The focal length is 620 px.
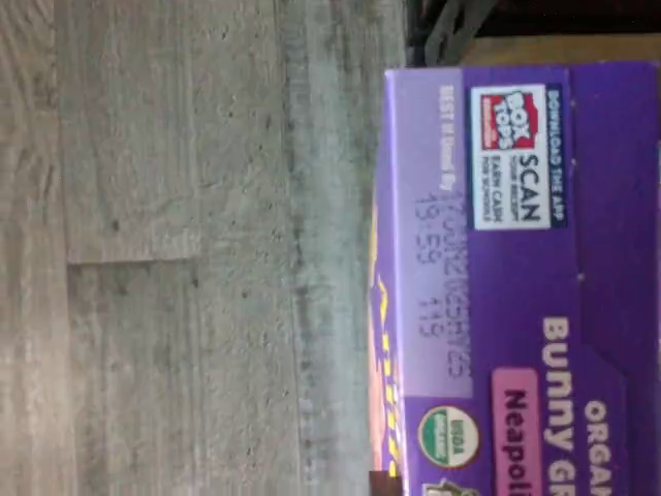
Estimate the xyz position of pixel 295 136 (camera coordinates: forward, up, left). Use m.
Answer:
(0.411, 0.081, 0.029)

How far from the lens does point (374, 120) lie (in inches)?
16.35

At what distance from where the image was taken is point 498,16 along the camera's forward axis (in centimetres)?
31.6

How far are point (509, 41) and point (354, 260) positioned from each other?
161 millimetres

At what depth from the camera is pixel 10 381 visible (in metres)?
0.40

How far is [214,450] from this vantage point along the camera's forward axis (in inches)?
15.87

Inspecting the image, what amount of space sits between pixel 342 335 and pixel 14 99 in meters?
0.26

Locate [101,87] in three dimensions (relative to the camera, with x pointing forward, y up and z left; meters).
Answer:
(0.404, 0.111, 0.153)

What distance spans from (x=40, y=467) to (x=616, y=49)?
16.68 inches

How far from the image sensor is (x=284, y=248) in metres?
0.41

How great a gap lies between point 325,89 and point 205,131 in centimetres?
8.4

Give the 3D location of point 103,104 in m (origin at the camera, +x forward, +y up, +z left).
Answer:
(0.404, 0.099, 0.152)

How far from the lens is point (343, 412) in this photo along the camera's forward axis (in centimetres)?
40.9

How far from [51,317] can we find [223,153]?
152mm

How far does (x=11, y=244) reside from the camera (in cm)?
39.9

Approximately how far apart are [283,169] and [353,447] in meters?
0.19

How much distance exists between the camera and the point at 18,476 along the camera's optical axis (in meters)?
0.40

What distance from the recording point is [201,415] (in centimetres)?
40.3
